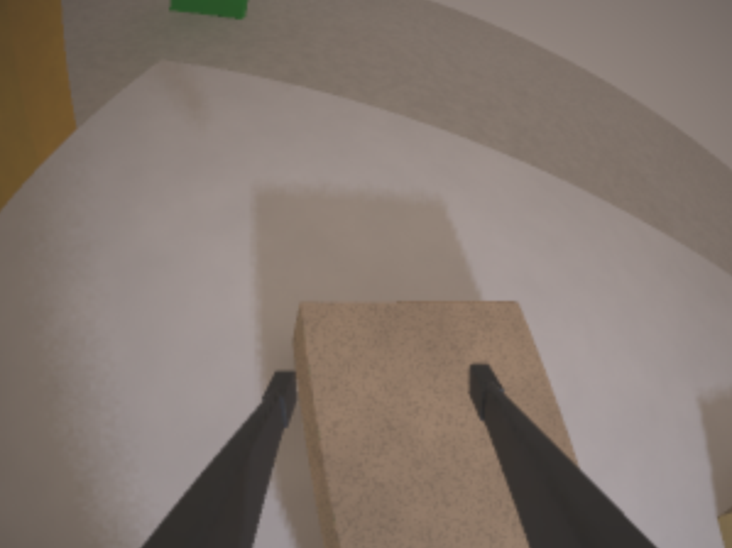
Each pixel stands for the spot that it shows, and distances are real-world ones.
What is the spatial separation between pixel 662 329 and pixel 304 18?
275.3 centimetres

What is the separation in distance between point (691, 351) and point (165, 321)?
556 millimetres

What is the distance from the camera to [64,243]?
0.294 m

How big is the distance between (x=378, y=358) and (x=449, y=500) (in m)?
0.091

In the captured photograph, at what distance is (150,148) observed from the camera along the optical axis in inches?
15.19

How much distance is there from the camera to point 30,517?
6.71 inches

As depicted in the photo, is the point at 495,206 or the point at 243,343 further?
the point at 495,206

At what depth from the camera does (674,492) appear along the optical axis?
11.05 inches

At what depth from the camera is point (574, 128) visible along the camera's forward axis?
242.0 cm

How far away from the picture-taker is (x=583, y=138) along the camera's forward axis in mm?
2370

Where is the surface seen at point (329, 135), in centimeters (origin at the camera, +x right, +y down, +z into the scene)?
(-4.2, -15.5, 46.1)

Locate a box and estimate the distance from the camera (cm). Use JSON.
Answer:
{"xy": [419, 463], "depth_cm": 21.0}

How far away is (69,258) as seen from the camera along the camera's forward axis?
288 millimetres

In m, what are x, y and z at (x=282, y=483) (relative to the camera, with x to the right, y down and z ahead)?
(-0.052, 0.122, 0.230)

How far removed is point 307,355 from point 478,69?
2819mm

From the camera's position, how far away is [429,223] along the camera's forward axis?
1.337 feet

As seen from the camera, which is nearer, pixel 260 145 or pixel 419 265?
pixel 419 265
